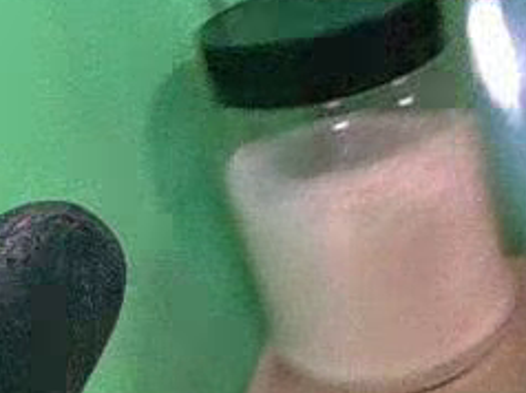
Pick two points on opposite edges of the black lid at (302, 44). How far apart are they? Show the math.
True size ≈ 9.4 cm
Edge pixels: (208, 68), (441, 9)
Apparent size = √((441 − 208)² + (68 − 9)²) = 240 px
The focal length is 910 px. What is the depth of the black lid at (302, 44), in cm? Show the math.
Distance from the camera = focal length × true size ÷ apparent size = 910 × 9.4 ÷ 240 = 35.6 cm
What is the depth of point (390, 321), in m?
0.375
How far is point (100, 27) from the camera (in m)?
0.350
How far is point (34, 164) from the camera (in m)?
0.301
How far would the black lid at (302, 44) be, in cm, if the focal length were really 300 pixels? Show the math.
Distance from the camera = focal length × true size ÷ apparent size = 300 × 9.4 ÷ 240 = 11.8 cm
